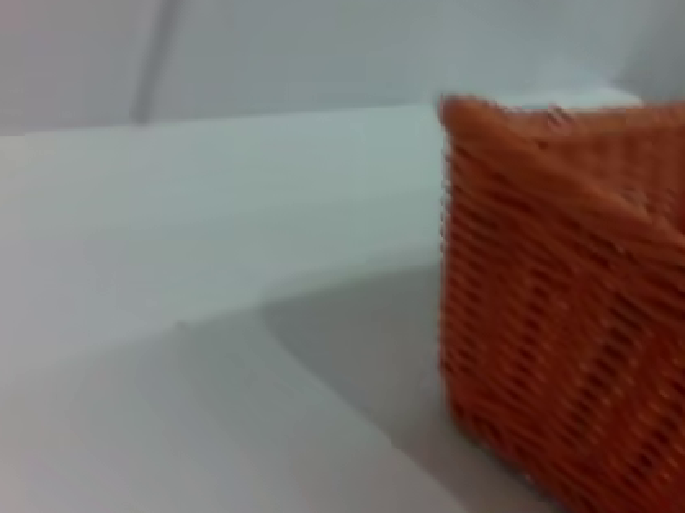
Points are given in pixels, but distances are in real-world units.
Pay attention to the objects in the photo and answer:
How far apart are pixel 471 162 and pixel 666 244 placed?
8.5 cm

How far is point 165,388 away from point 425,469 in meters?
0.12

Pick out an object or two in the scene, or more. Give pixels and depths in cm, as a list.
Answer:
- orange basket (649, 363): 37.2 cm

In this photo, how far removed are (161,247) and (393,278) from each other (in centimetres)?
14.0

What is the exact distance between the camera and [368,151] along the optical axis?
0.74 metres

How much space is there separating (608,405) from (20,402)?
232mm

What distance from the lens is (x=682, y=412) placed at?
368mm

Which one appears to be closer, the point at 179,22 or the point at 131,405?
the point at 131,405

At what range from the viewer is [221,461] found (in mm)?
412

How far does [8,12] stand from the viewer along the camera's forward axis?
20.97 inches

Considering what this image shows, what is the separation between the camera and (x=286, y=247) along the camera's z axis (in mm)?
579

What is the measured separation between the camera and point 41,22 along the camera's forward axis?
550 millimetres

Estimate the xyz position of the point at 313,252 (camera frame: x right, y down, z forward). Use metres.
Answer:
(-0.017, -0.002, 0.583)

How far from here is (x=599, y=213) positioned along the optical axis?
0.36 metres

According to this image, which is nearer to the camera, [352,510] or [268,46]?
[352,510]

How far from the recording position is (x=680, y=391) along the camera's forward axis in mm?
365

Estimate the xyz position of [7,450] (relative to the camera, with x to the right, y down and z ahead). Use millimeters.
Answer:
(-126, 73, 379)
